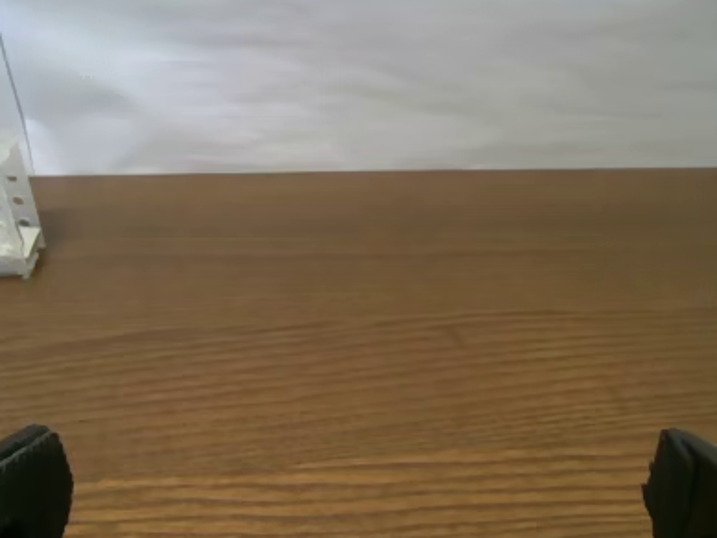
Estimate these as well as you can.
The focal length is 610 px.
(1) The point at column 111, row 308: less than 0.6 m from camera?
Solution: yes
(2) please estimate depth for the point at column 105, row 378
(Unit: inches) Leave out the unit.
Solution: 14.1
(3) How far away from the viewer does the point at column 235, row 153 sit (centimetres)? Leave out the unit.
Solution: 61.0
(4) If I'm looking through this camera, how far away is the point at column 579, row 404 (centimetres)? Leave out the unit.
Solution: 35.9
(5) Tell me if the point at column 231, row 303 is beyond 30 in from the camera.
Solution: no
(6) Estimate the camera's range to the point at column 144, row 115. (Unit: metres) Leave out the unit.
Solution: 0.577
